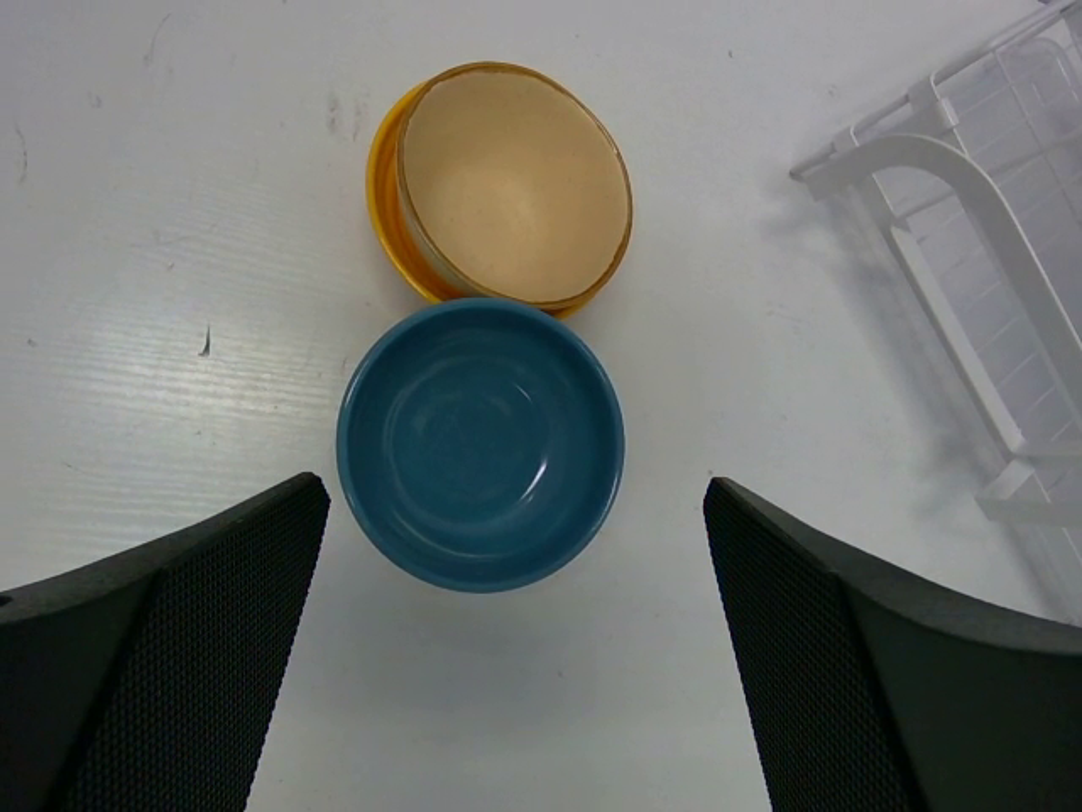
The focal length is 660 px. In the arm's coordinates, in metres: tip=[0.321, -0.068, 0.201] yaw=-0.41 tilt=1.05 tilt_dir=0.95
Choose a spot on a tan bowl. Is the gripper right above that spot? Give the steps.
Tan bowl: at (513, 176)
Going straight down, the gripper lands at: (411, 491)
Error right in the picture ≈ 0.048 m
Error up in the picture ≈ 0.161 m
Picture right, in the arm's axes = (cos(yaw), sin(yaw)) = (cos(-0.41), sin(-0.41)) = (0.917, -0.399)
Picture up, in the arm's axes = (-sin(yaw), cos(yaw)) = (0.399, 0.917)
Move = error right × picture right + error up × picture up = 0.048 × (0.917, -0.399) + 0.161 × (0.399, 0.917) = (0.108, 0.128) m
Target = tip + move = (0.321, -0.068) + (0.108, 0.128) = (0.429, 0.060) m
Distance to move = √(0.108² + 0.128²) = 0.167 m
Lined up (within 0.02 m)? 0.167 ≥ 0.02, so no
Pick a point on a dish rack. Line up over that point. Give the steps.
Dish rack: at (964, 170)
Going straight down, the gripper lands at: (411, 491)
Error right in the picture ≈ 0.214 m
Error up in the picture ≈ 0.140 m
Picture right, in the arm's axes = (cos(yaw), sin(yaw)) = (cos(-0.41), sin(-0.41)) = (0.917, -0.399)
Picture up, in the arm's axes = (-sin(yaw), cos(yaw)) = (0.399, 0.917)
Move = error right × picture right + error up × picture up = 0.214 × (0.917, -0.399) + 0.140 × (0.399, 0.917) = (0.252, 0.043) m
Target = tip + move = (0.321, -0.068) + (0.252, 0.043) = (0.573, -0.025) m
Distance to move = √(0.252² + 0.043²) = 0.256 m
Lined up before moving (within 0.02 m)? 0.256 ≥ 0.02, so no
